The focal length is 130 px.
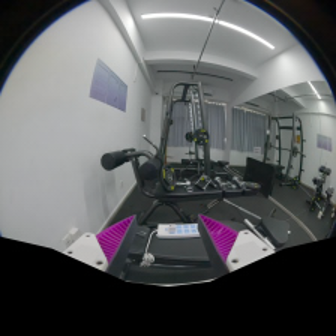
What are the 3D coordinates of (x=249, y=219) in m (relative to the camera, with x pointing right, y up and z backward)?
(1.221, -0.782, -1.567)

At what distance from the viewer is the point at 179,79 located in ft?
11.921

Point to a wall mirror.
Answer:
(293, 135)

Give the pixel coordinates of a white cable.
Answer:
(149, 258)

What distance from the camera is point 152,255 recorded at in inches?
21.29

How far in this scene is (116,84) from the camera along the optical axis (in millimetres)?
1348

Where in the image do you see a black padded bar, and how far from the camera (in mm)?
(120, 156), 1089 mm

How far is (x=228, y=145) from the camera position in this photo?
4678 millimetres

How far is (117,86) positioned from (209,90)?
12.539 ft

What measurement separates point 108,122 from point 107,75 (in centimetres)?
58.2

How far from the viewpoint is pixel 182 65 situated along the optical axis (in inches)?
105.91

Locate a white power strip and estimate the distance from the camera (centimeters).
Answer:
[177, 231], 72.5 centimeters

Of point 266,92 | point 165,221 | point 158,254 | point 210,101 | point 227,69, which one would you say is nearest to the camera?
point 158,254

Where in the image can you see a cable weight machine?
(200, 137)

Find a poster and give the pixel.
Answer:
(108, 86)

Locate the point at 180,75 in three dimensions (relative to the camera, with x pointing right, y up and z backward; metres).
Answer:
(0.398, 2.901, -3.393)

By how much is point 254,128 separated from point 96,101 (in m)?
5.700

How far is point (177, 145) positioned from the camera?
16.025 ft

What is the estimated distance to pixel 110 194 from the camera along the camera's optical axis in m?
1.568

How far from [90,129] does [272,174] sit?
3.073 meters

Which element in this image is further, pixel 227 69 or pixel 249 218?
pixel 227 69

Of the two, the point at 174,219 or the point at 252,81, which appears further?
the point at 252,81

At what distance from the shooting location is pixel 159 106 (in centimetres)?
400.6
